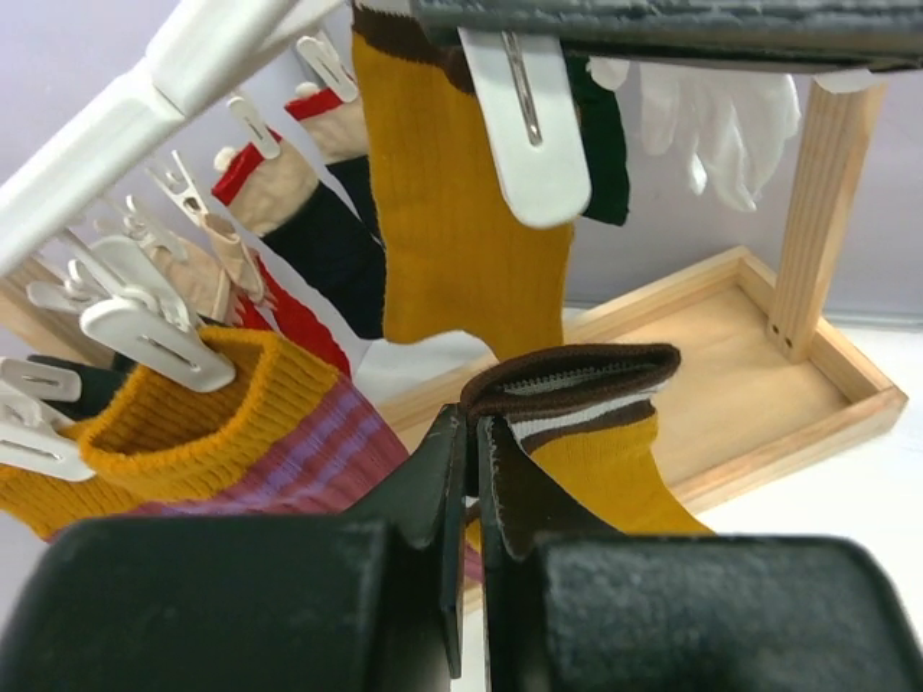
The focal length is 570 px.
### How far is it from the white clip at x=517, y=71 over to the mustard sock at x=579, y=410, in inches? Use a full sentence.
In the real scene, the white clip at x=517, y=71 and the mustard sock at x=579, y=410 are separated by 3.5 in, point to point.

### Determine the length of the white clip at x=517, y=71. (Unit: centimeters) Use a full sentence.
A ruler laid along the white clip at x=517, y=71 would read about 3.2 cm.

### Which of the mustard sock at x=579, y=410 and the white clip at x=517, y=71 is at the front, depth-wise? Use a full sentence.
Of the mustard sock at x=579, y=410 and the white clip at x=517, y=71, the shallower in depth is the white clip.

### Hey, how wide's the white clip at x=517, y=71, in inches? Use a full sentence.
The physical width of the white clip at x=517, y=71 comes out to 0.6 in.

